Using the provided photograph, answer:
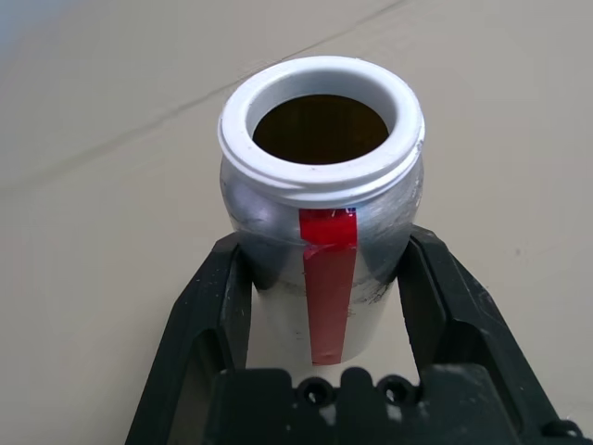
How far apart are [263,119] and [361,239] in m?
0.039

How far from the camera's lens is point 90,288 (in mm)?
227

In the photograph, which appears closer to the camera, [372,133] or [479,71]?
[372,133]

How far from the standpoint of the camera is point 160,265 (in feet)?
0.731

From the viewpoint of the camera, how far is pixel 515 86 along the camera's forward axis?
0.247 metres

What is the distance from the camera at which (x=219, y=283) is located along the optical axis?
8.7cm

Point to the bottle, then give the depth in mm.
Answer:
(321,185), 72 mm

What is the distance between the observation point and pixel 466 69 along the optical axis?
0.266m

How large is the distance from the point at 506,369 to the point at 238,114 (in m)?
0.074

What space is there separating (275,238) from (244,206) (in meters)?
0.010

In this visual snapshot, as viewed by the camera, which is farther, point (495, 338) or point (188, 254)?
point (188, 254)

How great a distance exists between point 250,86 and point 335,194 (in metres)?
0.035

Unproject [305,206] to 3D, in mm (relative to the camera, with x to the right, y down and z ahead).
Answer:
(2, -4, 76)

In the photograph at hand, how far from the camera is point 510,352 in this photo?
6.9 cm

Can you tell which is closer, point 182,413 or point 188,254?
point 182,413

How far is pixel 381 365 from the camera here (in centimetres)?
17.2

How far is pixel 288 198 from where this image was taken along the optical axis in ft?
0.247

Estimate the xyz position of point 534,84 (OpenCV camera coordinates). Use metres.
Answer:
(0.159, -0.094, 0.244)
